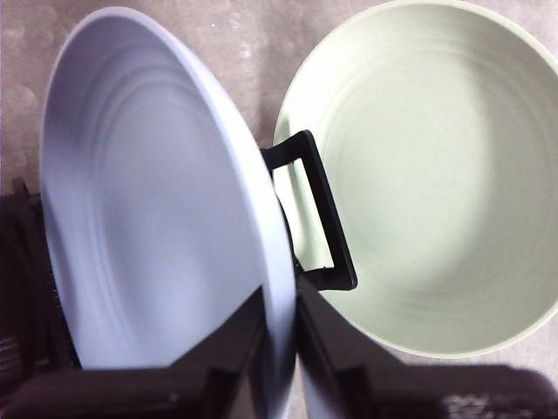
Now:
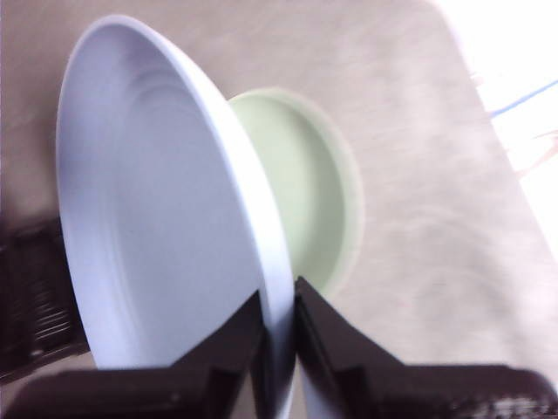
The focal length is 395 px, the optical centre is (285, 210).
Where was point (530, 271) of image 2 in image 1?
out of view
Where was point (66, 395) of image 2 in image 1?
on the gripper
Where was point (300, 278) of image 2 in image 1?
on the gripper
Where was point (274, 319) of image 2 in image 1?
moved
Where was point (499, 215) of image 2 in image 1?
out of view
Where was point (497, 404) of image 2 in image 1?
on the gripper
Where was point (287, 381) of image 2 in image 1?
on the gripper
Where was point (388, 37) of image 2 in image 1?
out of view
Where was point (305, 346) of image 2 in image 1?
on the gripper
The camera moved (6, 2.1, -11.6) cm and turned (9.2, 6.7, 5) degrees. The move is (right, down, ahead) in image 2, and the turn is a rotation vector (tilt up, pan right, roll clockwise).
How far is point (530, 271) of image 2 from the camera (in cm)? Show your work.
Same point in image 1: out of view, so can't triangulate
Depth ≈ 72.2 cm
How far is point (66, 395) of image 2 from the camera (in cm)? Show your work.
Same point in image 1: it moves with the camera, so can't triangulate
Depth ≈ 5.3 cm
